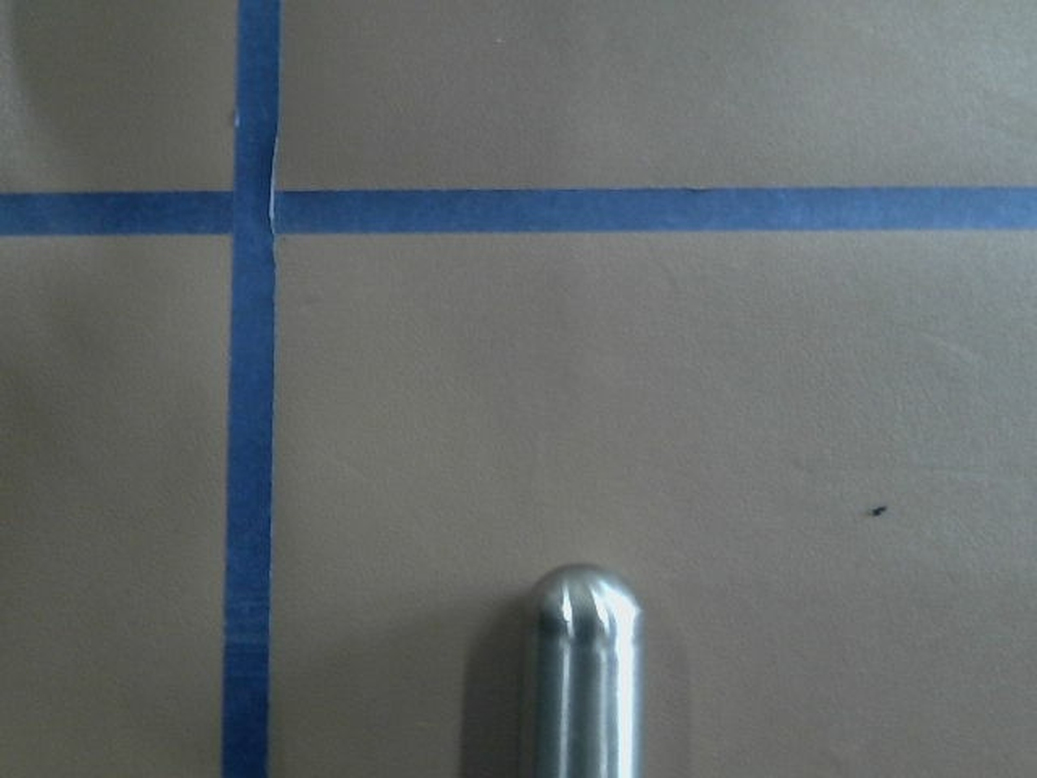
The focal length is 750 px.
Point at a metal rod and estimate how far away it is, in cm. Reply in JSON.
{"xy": [580, 713], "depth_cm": 14.4}
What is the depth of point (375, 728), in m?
0.160
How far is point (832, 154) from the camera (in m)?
0.170
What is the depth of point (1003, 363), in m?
0.167
